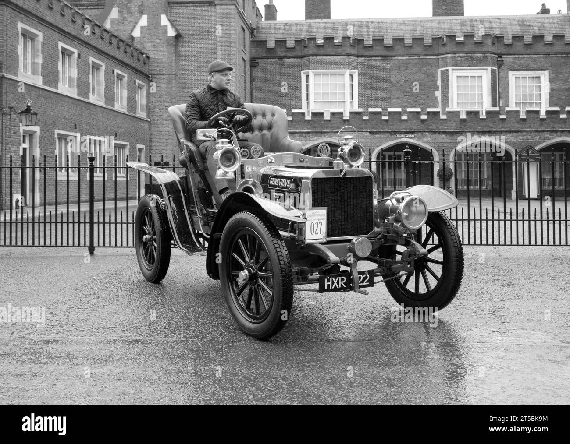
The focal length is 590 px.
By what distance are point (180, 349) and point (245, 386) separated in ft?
3.06

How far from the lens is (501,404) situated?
3.05 metres

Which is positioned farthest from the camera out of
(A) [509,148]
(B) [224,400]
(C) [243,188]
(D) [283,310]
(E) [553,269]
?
(A) [509,148]

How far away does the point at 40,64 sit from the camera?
1994 centimetres

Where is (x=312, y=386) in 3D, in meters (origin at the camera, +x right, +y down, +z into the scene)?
(0.16, 0.95, 3.38)

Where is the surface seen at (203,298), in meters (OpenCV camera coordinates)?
(-0.82, 0.77, 5.95)

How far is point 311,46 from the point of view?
3375cm

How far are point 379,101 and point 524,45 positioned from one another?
28.4 feet

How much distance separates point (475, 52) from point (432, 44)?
2.38 m

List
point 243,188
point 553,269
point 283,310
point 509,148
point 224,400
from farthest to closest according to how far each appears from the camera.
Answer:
point 509,148 → point 553,269 → point 243,188 → point 283,310 → point 224,400

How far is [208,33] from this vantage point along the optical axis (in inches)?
1213

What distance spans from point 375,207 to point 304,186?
28.0 inches

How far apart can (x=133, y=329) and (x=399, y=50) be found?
3220cm

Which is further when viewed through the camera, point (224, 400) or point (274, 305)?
point (274, 305)

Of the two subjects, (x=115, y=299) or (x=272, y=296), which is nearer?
(x=272, y=296)

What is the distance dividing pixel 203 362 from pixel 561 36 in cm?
3532

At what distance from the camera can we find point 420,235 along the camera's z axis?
5.39 m

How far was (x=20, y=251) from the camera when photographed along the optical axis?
975 centimetres

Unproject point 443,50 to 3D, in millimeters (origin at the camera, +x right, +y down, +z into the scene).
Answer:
(8982, -9755, 33438)

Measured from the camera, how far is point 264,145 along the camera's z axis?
6527 mm

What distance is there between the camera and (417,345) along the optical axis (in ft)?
13.9

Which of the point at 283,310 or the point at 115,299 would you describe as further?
the point at 115,299

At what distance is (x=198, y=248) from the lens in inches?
240
